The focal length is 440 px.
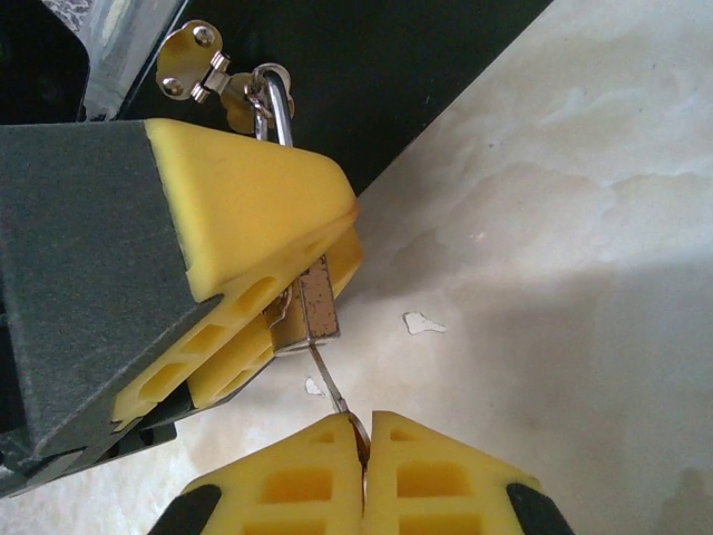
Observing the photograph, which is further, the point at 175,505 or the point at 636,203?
the point at 636,203

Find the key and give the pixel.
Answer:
[330,385]

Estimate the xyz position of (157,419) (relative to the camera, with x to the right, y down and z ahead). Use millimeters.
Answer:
(-52, 39, 114)

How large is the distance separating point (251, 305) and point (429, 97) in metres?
0.098

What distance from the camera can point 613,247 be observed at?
10.3 centimetres

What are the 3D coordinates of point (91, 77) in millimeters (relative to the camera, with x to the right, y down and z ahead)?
(-91, -67, 148)

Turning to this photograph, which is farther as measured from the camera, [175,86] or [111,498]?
[111,498]

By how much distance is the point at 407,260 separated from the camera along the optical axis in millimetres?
147

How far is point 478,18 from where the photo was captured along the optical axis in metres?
0.129

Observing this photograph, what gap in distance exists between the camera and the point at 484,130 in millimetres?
138

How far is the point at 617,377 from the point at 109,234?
0.347ft

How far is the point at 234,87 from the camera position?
0.115 meters

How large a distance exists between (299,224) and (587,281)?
2.80 inches

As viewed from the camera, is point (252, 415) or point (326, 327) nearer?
point (326, 327)

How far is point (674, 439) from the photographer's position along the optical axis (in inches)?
3.39

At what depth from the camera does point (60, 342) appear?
0.069m

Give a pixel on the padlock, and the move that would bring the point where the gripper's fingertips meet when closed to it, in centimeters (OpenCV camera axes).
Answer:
(312, 314), offset (-1.0, -2.6, 0.1)

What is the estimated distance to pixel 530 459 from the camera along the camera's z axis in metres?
0.104
